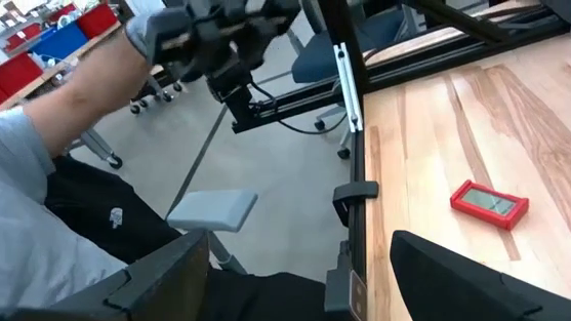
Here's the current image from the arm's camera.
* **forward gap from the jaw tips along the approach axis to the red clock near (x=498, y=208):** 21.1 cm.
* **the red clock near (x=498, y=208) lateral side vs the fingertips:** Right.
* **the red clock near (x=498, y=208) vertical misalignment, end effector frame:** 8.5 cm down.
